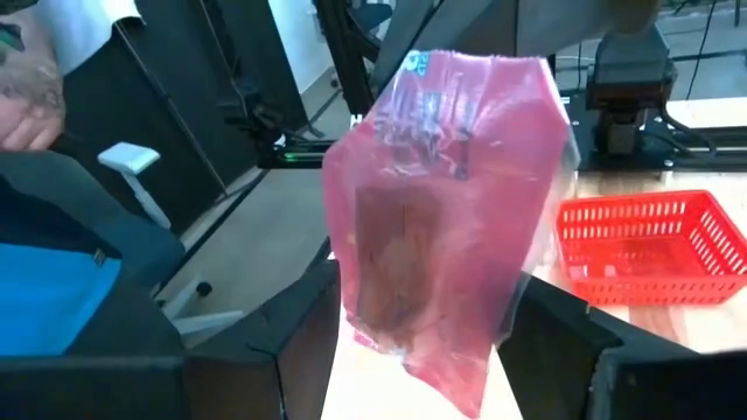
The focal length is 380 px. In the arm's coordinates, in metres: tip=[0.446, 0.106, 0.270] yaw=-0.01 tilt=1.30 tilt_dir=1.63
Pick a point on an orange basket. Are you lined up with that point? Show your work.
Orange basket: at (651, 246)
Where the gripper would land if lowered straight down: (417, 274)
Error right in the image ≈ 0.227 m
Error up in the image ≈ 0.228 m
Image right, in the arm's axes = (cos(yaw), sin(yaw)) = (cos(-0.01), sin(-0.01)) = (1.000, -0.010)
Image up, in the arm's axes = (-sin(yaw), cos(yaw)) = (0.010, 1.000)
Move = error right * image right + error up * image up = 0.227 * (1.000, -0.010) + 0.228 * (0.010, 1.000) = (0.229, 0.226) m
New position = tip + move = (0.446, 0.106) + (0.229, 0.226) = (0.675, 0.332) m
Distance to move = sqrt(0.229^2 + 0.226^2) = 0.322 m
Lined up (within 0.02 m)? 0.322 >= 0.02, so no
